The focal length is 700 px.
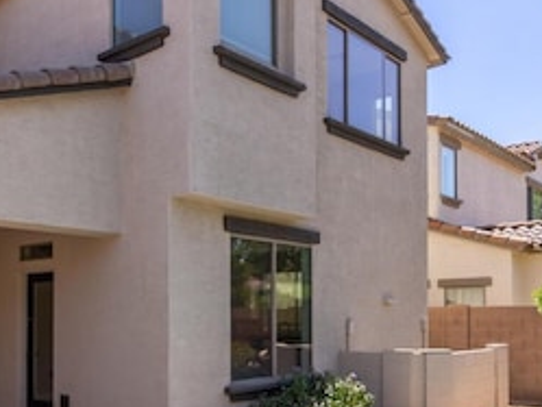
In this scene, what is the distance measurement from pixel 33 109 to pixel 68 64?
2.49 meters

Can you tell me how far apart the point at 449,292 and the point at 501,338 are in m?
4.71

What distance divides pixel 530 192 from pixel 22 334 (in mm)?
23017

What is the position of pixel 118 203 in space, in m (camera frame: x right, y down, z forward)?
(-2.23, 0.01, 10.12)

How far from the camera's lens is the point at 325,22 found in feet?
44.0

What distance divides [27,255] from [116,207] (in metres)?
2.47

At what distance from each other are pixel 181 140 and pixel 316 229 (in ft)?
12.6

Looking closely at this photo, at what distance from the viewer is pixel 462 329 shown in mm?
17594

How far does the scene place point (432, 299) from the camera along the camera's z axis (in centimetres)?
2150

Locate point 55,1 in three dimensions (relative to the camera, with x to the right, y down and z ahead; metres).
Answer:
(-3.52, -3.24, 11.62)

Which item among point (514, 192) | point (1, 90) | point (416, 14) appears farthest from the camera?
point (514, 192)

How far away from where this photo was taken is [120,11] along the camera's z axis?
1075cm

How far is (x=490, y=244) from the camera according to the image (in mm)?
21466

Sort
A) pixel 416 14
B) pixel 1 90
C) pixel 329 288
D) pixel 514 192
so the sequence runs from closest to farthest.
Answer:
pixel 1 90 → pixel 329 288 → pixel 416 14 → pixel 514 192

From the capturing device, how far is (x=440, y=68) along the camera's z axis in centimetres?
1750

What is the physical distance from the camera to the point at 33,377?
11.3 metres

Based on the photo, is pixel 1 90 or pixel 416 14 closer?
pixel 1 90

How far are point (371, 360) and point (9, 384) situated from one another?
651 centimetres

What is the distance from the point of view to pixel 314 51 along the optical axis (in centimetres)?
1238

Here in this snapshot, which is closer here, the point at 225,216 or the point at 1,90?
the point at 1,90

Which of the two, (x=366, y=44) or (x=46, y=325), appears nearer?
(x=46, y=325)

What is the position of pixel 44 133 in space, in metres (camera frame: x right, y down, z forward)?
(-2.96, -0.90, 9.09)

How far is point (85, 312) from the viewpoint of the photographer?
34.1 ft
